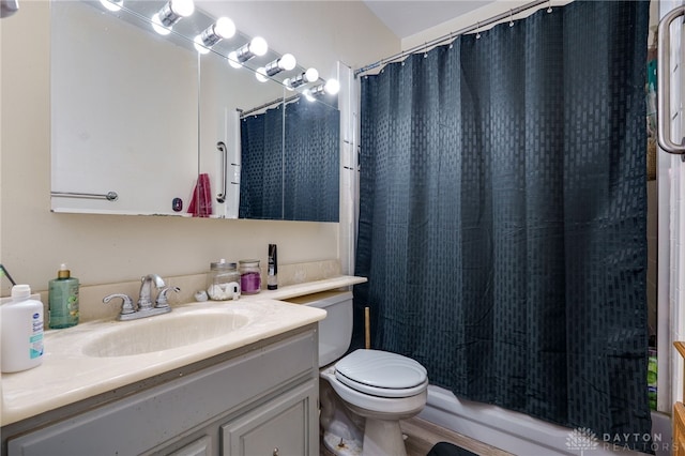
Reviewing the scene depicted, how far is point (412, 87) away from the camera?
1789 mm

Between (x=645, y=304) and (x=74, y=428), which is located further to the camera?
(x=645, y=304)

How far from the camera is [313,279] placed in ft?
5.66

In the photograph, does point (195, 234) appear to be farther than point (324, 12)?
No

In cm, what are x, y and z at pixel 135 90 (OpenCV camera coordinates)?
(-72, -48, 108)

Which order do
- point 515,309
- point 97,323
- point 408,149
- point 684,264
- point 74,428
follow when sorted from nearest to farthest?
point 74,428
point 97,323
point 684,264
point 515,309
point 408,149

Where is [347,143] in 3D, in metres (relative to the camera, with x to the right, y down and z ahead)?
(0.03, -0.55, 2.02)

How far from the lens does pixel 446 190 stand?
5.45ft

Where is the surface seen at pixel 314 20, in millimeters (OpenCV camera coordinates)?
(-162, -1182, 1774)

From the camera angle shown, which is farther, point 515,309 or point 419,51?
point 419,51

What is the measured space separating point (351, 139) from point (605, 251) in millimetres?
1446

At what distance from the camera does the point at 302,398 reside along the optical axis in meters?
1.00

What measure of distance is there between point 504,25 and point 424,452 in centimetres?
212

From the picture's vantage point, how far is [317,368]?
1067 millimetres

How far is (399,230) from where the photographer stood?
1.81 m

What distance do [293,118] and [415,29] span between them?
1.38m

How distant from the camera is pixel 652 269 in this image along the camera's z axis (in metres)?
1.38

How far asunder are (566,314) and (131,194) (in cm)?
180

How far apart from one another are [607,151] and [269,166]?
1.47 m

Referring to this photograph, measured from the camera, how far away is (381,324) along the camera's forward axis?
6.23 feet

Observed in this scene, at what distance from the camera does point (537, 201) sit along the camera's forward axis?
140 cm

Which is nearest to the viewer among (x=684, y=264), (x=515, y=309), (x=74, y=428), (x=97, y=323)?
(x=74, y=428)

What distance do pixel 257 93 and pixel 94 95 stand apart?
0.64 meters
